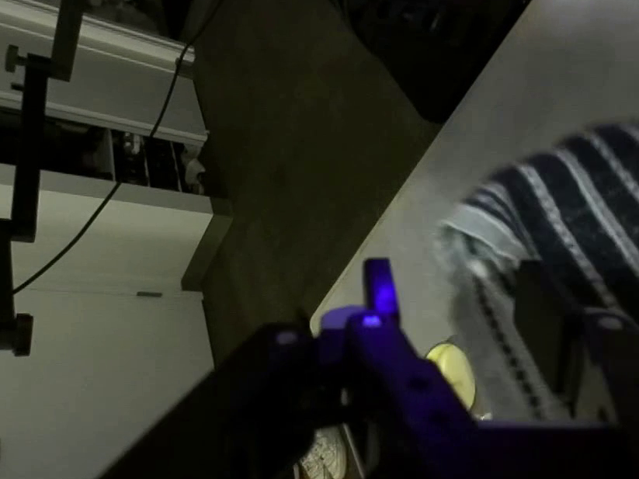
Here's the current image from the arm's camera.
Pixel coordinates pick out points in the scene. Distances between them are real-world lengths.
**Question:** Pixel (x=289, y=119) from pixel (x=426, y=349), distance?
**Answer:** 2.79m

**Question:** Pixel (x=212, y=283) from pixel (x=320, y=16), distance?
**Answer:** 1.96m

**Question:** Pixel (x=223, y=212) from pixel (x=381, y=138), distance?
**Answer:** 1.79m

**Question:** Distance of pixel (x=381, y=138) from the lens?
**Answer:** 2.41m

